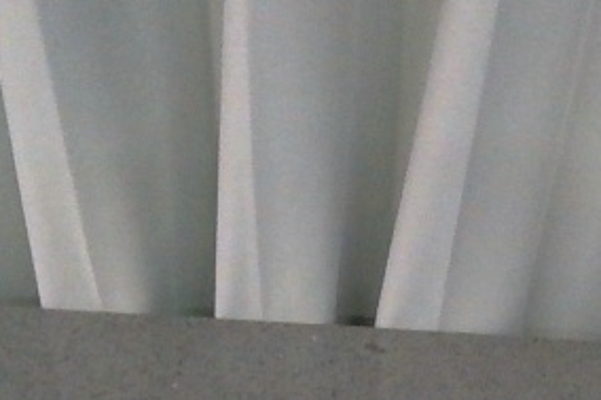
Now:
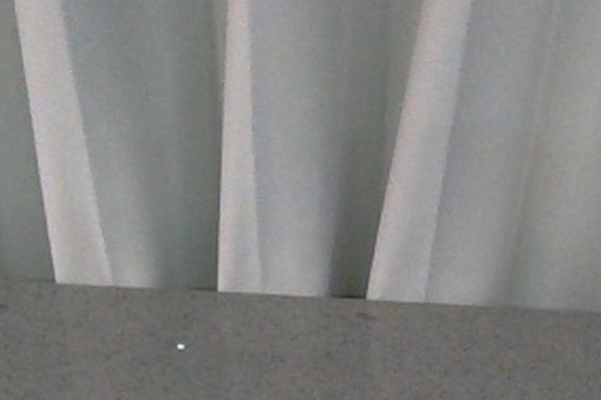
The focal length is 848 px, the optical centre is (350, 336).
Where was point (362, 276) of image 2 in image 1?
[371, 301]
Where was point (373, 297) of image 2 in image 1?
[382, 325]
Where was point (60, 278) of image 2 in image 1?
[45, 303]
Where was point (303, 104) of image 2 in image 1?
[306, 123]
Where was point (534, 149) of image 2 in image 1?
[559, 169]
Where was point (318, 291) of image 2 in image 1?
[323, 317]
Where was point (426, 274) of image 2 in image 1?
[440, 299]
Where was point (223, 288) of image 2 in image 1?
[221, 315]
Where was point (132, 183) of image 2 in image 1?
[120, 205]
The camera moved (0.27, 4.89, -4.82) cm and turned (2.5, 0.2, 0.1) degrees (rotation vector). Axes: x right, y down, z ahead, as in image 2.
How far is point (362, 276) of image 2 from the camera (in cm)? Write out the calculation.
Same point in image 1: (371, 301)
Lens distortion: small
With the camera's turn undone = (371, 301) rotated by (-2.5, -0.2, -0.1) degrees = (368, 338)
Shift in y = 338 − 276 = 62 px
Pixels from centre = 338 − 336 = 2 px
Depth = (focal length × move down − pixels from centre × move ahead) ÷ shift = (848 × 4.89 − 2 × (-4.82)) ÷ 62 = (4146.72 − (-9.64)) ÷ 62 = 4156.36 ÷ 62 = 67.0 cm
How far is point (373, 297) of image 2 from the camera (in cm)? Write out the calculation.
Same point in image 1: (382, 325)
Lens distortion: small
With the camera's turn undone = (382, 325) rotated by (-2.5, -0.2, -0.1) degrees = (379, 362)
Shift in y = 362 − 297 = 65 px
Pixels from centre = 362 − 336 = 26 px
Depth = (focal length × move down − pixels from centre × move ahead) ÷ shift = (848 × 4.89 − 26 × (-4.82)) ÷ 65 = (4146.72 − (-125.32)) ÷ 65 = 4272.04 ÷ 65 = 65.7 cm
